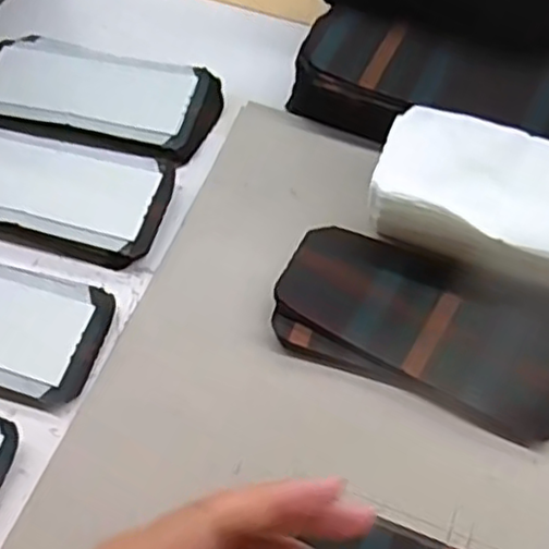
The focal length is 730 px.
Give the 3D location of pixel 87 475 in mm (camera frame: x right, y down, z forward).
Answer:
(-98, 105, 373)

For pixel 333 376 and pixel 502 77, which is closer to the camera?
pixel 333 376

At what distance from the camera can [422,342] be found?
0.403 metres

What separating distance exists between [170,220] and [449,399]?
0.652ft

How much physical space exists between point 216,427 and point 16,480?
0.351 feet

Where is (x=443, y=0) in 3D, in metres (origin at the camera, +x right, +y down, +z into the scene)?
(0.107, -0.173, 0.474)

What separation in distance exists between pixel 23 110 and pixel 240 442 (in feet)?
0.920

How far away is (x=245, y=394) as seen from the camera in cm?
39.6

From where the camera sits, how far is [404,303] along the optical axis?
1.358 ft

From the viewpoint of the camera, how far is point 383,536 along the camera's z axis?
358 millimetres

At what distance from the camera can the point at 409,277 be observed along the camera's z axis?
426 millimetres

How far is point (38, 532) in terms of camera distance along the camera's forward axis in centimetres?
35.6

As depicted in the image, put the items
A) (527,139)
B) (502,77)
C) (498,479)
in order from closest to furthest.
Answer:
(498,479)
(527,139)
(502,77)

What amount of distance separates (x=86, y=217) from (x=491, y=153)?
0.240 meters

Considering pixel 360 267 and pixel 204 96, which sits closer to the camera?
pixel 360 267

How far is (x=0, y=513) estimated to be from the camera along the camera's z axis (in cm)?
35.7

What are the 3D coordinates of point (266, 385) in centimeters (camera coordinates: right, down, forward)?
(-0.5, 6.1, 39.9)

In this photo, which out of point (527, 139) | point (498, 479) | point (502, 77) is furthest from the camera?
point (502, 77)

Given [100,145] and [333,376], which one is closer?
[333,376]

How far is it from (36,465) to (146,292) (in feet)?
0.388

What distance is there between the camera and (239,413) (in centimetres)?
39.2

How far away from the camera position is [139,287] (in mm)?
435

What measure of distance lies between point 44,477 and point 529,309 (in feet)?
0.910
